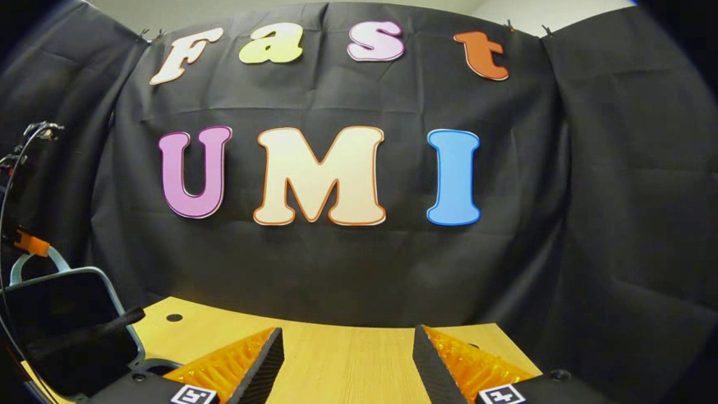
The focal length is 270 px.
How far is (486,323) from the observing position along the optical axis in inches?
28.66

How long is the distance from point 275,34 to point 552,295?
4.961 ft

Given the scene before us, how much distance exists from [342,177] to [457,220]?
36.2 cm

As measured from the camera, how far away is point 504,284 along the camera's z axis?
733mm

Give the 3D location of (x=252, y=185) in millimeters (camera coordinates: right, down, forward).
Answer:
(-311, -57, 734)

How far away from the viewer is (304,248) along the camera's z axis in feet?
2.413

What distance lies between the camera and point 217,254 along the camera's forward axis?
2.397 feet

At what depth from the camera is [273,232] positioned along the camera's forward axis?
2.405ft

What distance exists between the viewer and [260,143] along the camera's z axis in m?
0.738

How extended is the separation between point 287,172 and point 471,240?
585mm

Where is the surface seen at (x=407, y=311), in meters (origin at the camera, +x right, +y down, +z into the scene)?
(0.152, 0.375, 0.733)

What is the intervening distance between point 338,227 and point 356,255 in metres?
0.104

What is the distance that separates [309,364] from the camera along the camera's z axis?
18.99 inches

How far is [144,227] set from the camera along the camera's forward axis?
723 mm

